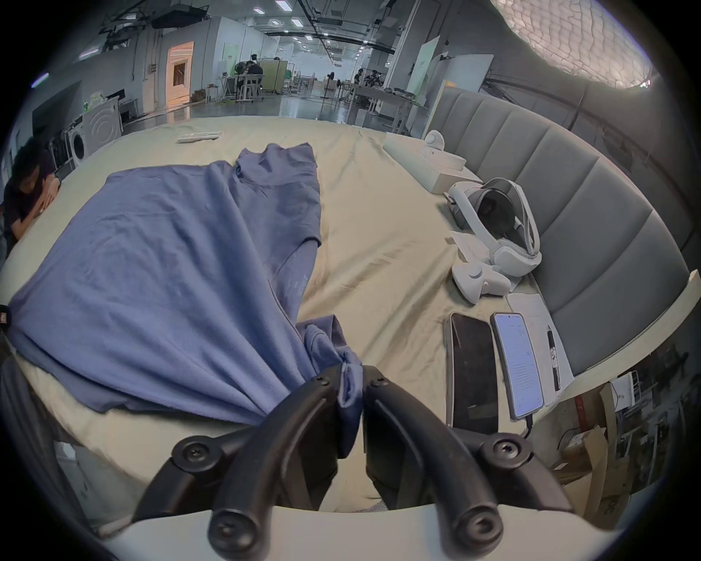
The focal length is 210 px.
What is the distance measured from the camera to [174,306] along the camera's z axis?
0.157 m

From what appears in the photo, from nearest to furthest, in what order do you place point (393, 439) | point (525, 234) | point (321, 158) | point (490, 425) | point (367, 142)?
point (393, 439)
point (490, 425)
point (525, 234)
point (321, 158)
point (367, 142)

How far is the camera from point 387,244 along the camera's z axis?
300 mm

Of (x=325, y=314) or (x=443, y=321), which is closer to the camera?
(x=325, y=314)

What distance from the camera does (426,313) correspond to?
239 millimetres

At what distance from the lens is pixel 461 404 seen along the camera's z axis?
17.8 cm

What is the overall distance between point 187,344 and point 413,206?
42.8cm

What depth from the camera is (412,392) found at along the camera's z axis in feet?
0.579

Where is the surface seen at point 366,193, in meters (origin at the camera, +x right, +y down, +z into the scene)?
(0.032, -0.169, 0.382)

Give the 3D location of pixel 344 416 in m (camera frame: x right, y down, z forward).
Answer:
(-0.002, 0.060, 0.079)

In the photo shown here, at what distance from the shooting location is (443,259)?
306mm

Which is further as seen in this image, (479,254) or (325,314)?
(479,254)

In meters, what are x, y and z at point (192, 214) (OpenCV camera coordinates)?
(-0.228, -0.096, 0.235)

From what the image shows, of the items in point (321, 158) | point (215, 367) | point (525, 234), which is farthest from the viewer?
point (321, 158)

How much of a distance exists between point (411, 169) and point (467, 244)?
28.5 cm

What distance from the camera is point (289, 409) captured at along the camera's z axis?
6.6 cm

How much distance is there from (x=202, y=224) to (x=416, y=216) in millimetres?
361

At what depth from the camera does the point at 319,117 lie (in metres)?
2.928

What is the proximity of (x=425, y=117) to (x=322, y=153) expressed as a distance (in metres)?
3.609

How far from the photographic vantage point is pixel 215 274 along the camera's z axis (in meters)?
0.189

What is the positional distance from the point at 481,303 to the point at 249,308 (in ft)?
1.030

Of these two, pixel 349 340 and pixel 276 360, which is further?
pixel 349 340

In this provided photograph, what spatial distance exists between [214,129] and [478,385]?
0.969 metres
